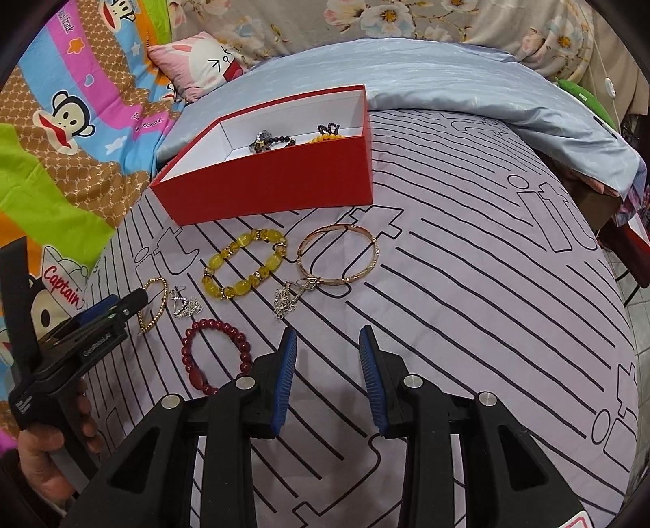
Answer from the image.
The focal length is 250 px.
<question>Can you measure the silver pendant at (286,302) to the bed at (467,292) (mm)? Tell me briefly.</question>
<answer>About 125 mm, straight-line.</answer>
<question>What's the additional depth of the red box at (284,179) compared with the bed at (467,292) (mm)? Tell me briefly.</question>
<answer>About 49 mm further away.</answer>
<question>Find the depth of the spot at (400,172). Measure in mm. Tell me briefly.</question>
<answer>The spot at (400,172) sits about 229 mm away.</answer>
